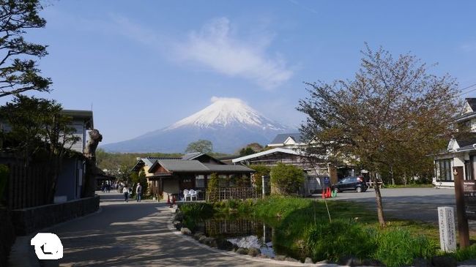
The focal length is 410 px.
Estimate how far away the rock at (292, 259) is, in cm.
878.9
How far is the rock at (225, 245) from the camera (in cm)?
1025.0
